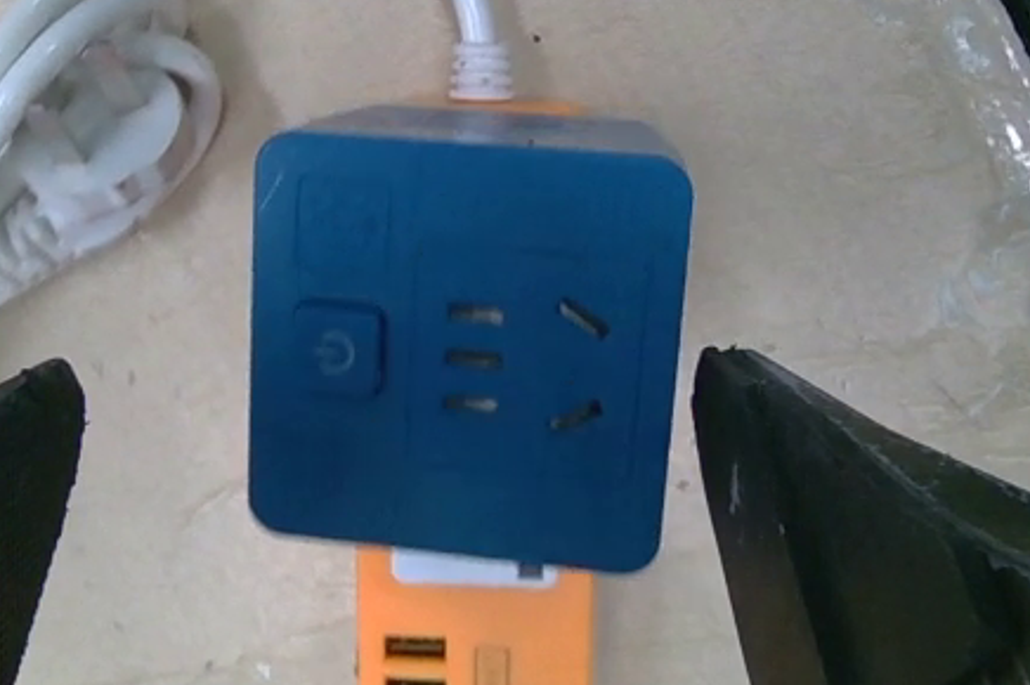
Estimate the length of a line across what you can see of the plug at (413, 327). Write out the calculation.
Real span ~ 5.6 cm
Endpoints: (254, 314), (677, 350)
Span in the image = sqrt((677 - 254)**2 + (350 - 314)**2) = 425 px
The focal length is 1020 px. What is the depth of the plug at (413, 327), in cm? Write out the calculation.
Distance from the camera = focal length * real span / span in the image = 1020 * 5.6 / 425 = 13.4 cm
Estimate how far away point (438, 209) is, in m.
0.13
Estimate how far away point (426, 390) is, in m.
0.13
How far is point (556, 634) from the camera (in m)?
0.20
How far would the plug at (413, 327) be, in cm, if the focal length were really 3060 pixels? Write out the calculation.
Distance from the camera = focal length * real span / span in the image = 3060 * 5.6 / 425 = 40.3 cm
